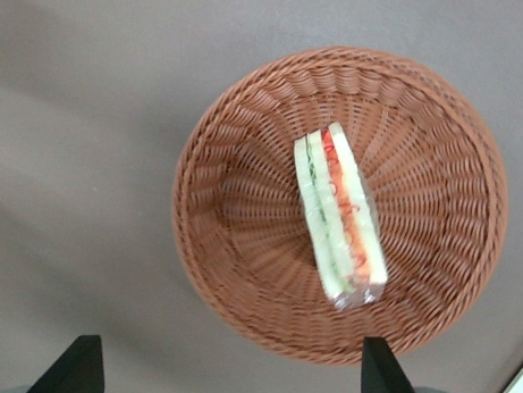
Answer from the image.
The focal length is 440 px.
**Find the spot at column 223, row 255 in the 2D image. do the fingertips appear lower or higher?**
lower

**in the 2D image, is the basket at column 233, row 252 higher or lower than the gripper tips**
higher

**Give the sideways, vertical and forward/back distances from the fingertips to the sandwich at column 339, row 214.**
70mm to the right, then 11mm up, then 191mm forward

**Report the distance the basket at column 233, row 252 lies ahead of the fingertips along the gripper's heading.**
288mm

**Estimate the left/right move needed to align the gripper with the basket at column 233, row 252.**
23mm to the left

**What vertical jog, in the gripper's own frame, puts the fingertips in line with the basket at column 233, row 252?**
49mm down

